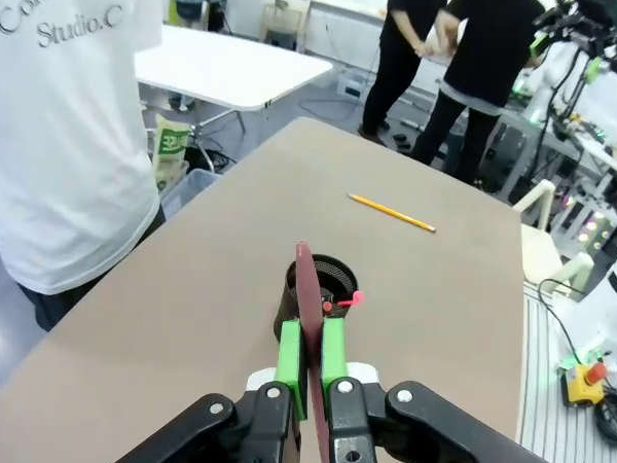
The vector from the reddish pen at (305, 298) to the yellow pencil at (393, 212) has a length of 0.58 m.
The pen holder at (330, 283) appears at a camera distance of 0.45 m.
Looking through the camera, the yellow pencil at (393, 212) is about 0.69 m away.
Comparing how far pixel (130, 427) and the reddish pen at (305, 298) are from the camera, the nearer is the reddish pen at (305, 298).
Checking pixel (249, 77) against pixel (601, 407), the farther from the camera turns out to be pixel (249, 77).
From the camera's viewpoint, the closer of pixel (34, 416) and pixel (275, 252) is pixel (34, 416).
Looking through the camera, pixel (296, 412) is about 0.11 m away.
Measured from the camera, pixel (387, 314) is 0.52 m away.
